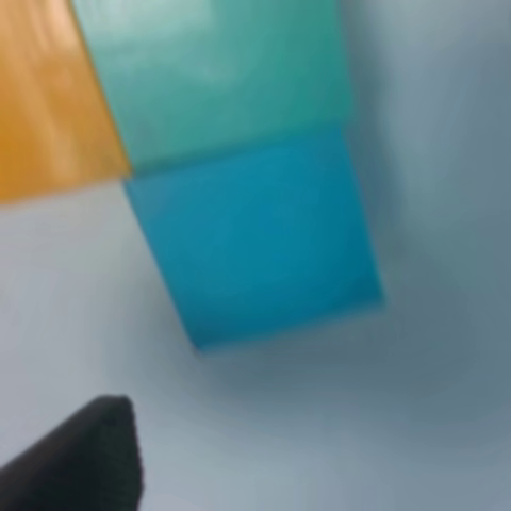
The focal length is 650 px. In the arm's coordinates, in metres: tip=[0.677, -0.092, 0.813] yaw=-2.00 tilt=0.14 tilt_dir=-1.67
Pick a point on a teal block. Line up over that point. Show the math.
Teal block: pixel (202, 77)
Going straight down, the gripper lands at: (330, 334)
Gap right in the picture ≈ -0.025 m
Gap up in the picture ≈ 0.060 m
Picture right, in the arm's axes = (cos(yaw), sin(yaw)) = (cos(-2.00), sin(-2.00)) = (-0.416, -0.909)
Picture up, in the arm's axes = (-sin(yaw), cos(yaw)) = (0.909, -0.416)
Move = gap right * picture right + gap up * picture up = -0.025 * (-0.416, -0.909) + 0.060 * (0.909, -0.416) = (0.065, -0.002) m
Target = tip + move = (0.677, -0.092) + (0.065, -0.002) = (0.742, -0.094) m
Distance to move = sqrt(0.065^2 + (-0.002)^2) = 0.065 m
Lined up to begin with (within 0.02 m)? 0.065 >= 0.02, so no
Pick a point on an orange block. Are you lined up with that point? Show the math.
Orange block: pixel (60, 143)
Going straight down, the gripper lands at: (330, 334)
Gap right in the picture ≈ -0.050 m
Gap up in the picture ≈ 0.049 m
Picture right, in the arm's axes = (cos(yaw), sin(yaw)) = (cos(-2.00), sin(-2.00)) = (-0.416, -0.909)
Picture up, in the arm's axes = (-sin(yaw), cos(yaw)) = (0.909, -0.416)
Move = gap right * picture right + gap up * picture up = -0.050 * (-0.416, -0.909) + 0.049 * (0.909, -0.416) = (0.065, 0.025) m
Target = tip + move = (0.677, -0.092) + (0.065, 0.025) = (0.742, -0.067) m
Distance to move = sqrt(0.065^2 + 0.025^2) = 0.070 m
Lined up (within 0.02 m)? 0.070 >= 0.02, so no
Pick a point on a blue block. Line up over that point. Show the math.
Blue block: pixel (257, 234)
Going straight down, the gripper lands at: (330, 334)
Gap right in the picture ≈ -0.017 m
Gap up in the picture ≈ 0.031 m
Picture right, in the arm's axes = (cos(yaw), sin(yaw)) = (cos(-2.00), sin(-2.00)) = (-0.416, -0.909)
Picture up, in the arm's axes = (-sin(yaw), cos(yaw)) = (0.909, -0.416)
Move = gap right * picture right + gap up * picture up = -0.017 * (-0.416, -0.909) + 0.031 * (0.909, -0.416) = (0.035, 0.003) m
Target = tip + move = (0.677, -0.092) + (0.035, 0.003) = (0.712, -0.089) m
Distance to move = sqrt(0.035^2 + 0.003^2) = 0.035 m
Lined up to begin with (within 0.02 m)? 0.035 >= 0.02, so no
